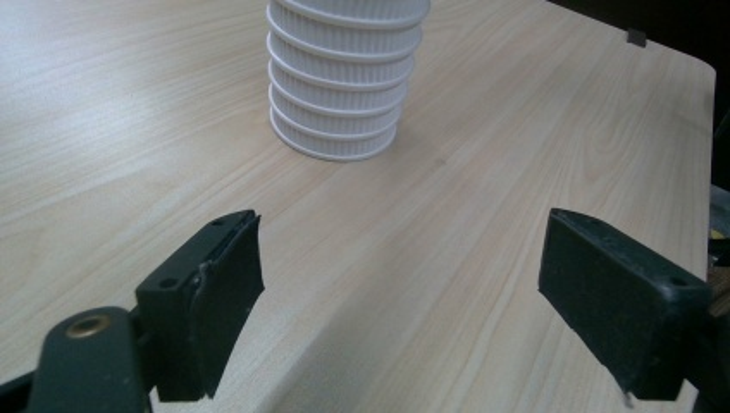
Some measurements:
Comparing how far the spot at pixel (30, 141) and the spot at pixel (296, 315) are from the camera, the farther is the spot at pixel (30, 141).
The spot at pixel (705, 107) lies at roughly 34.8 centimeters from the camera.
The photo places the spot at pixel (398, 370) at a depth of 14.1 centimeters.
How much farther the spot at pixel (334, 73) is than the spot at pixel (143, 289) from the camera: 11.0 centimeters.
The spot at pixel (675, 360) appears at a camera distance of 6.4 centimeters.
